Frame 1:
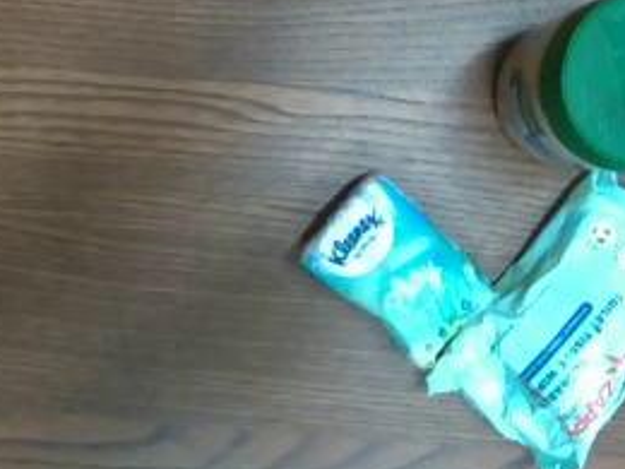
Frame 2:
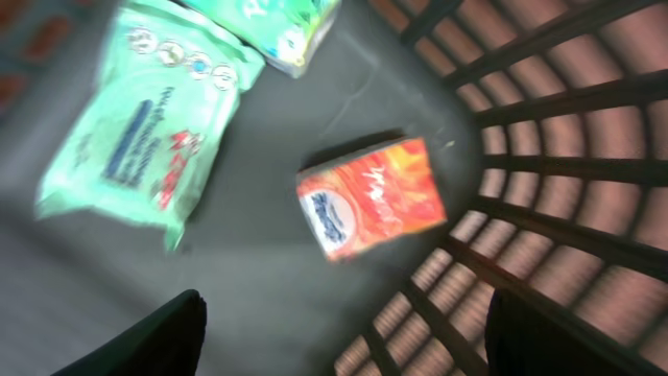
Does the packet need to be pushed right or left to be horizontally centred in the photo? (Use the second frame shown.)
right
